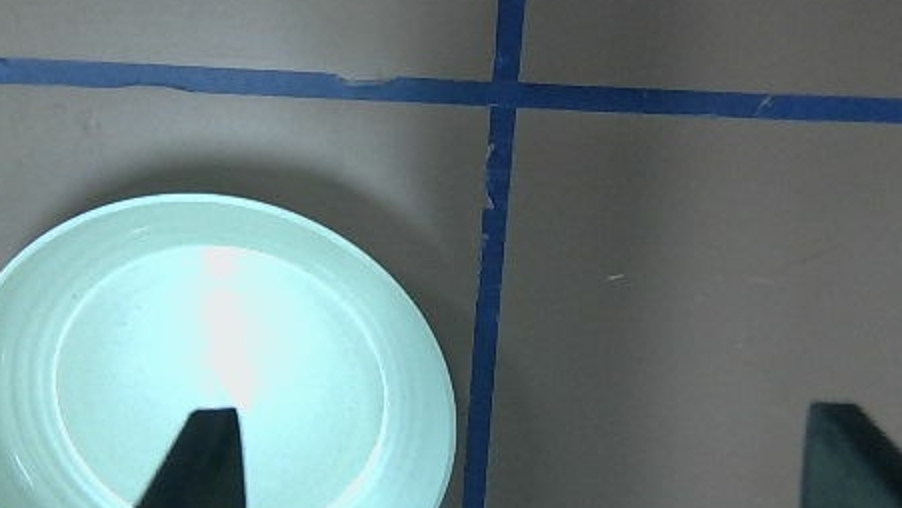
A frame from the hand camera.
claw tip to the plate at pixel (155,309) distance	25.0 centimetres.
